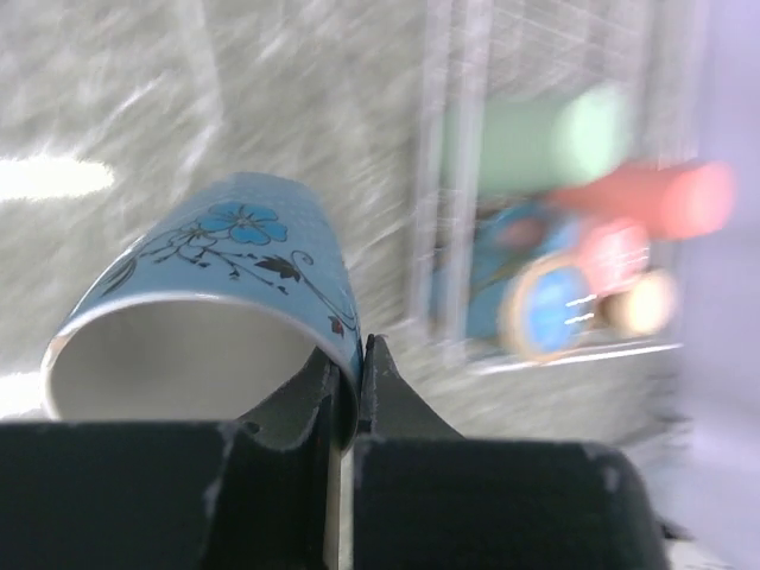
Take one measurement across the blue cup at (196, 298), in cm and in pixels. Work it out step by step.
Actual span ≈ 7.1 cm
Edges: (74, 309), (349, 286)
Span in the image = sqrt((349 - 74)^2 + (309 - 286)^2) = 276 px
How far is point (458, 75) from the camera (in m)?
0.462
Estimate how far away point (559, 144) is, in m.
0.302
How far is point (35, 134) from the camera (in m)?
0.304
